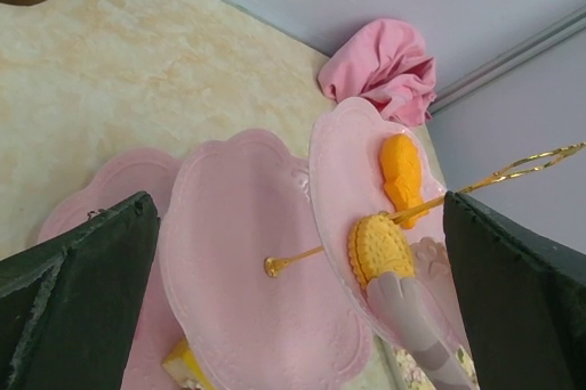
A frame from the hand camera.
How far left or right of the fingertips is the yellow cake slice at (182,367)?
8.6 centimetres to the left.
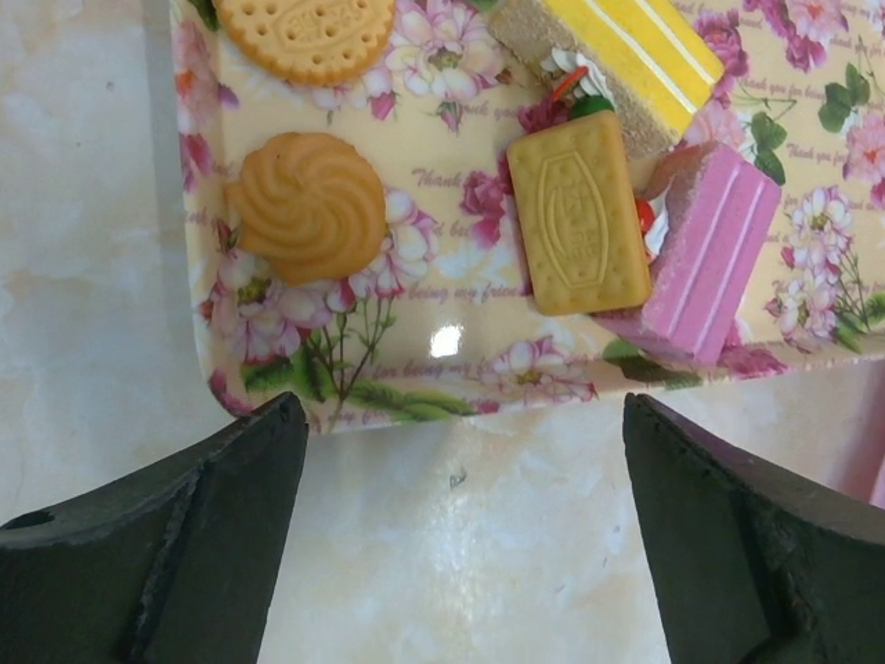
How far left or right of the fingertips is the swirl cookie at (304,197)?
4.1 centimetres to the left.
